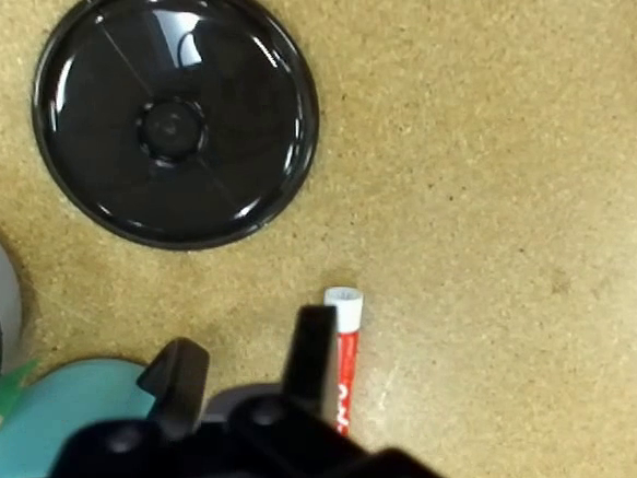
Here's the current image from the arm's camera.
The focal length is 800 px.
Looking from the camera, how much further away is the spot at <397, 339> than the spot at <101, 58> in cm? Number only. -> 5.8
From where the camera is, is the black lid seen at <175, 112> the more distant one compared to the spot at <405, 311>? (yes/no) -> No.
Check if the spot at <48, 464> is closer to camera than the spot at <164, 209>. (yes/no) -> Yes.
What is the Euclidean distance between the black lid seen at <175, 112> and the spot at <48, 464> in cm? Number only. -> 14.8
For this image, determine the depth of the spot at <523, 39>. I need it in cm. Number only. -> 36.1
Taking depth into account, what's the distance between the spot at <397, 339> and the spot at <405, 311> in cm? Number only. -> 1.6
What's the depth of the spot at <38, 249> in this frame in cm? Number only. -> 39.0
